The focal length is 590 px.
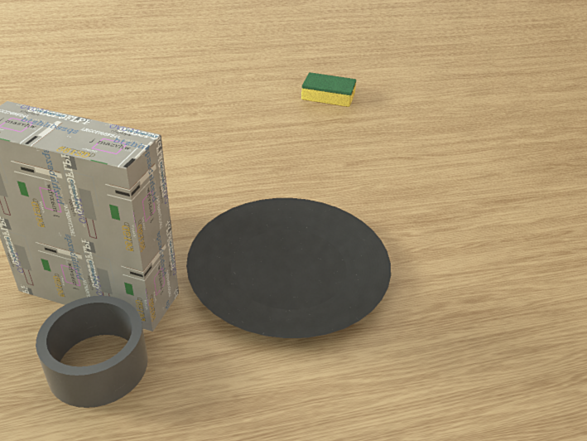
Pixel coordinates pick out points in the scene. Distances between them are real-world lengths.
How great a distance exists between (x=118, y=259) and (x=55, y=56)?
28.26 inches

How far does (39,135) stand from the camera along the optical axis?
0.52 metres

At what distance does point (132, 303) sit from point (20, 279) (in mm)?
138

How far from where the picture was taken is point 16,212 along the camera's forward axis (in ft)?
1.85

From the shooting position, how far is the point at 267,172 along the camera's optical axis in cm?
84.4

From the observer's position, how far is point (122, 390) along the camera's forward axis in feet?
1.78

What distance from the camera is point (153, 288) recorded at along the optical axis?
0.59 m

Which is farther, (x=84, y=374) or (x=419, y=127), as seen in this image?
(x=419, y=127)

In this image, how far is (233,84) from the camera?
1057 millimetres

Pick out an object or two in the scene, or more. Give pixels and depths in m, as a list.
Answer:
- sponge [329,89]: 0.995 m
- plate [288,268]: 0.687 m
- box [78,206]: 0.531 m

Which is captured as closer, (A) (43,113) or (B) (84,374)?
(B) (84,374)

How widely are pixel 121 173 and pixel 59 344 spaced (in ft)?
0.64

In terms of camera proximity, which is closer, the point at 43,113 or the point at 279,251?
the point at 43,113

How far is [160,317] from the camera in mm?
619

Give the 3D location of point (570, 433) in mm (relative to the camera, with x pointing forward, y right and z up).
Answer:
(540, 252, -193)

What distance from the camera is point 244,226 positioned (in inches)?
28.85

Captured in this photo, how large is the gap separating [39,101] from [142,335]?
0.59m

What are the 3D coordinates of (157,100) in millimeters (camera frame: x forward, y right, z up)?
(998, -230, 203)
